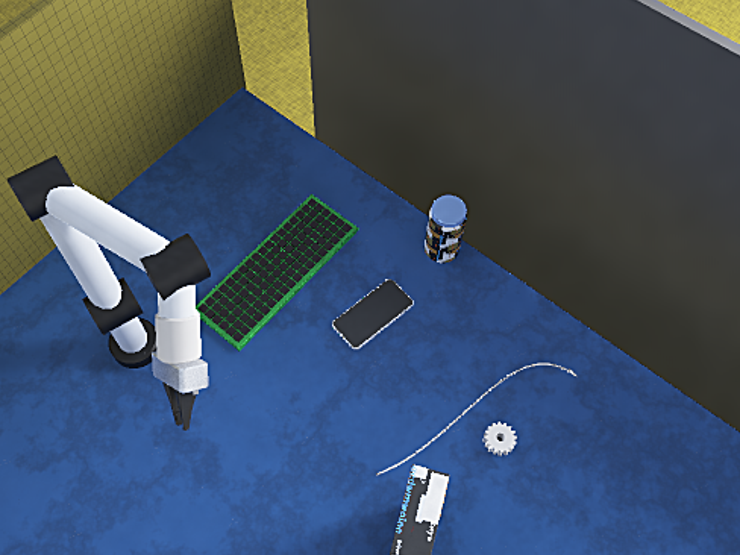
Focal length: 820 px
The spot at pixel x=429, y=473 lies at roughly 120 cm from the camera.
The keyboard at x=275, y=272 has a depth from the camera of 164 cm.
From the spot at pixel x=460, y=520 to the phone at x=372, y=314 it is 42 cm.
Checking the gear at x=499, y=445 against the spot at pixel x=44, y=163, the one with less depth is the spot at pixel x=44, y=163.
